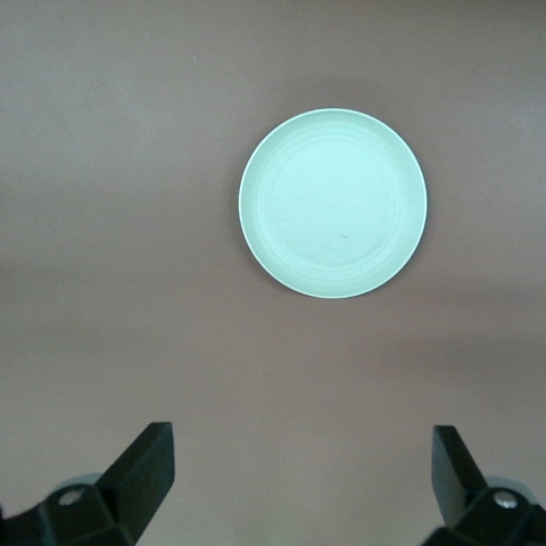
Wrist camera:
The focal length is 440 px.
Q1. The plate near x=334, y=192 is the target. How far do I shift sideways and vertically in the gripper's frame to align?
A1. Right: 13 millimetres, up: 116 millimetres.

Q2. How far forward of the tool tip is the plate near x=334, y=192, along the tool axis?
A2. About 396 millimetres.

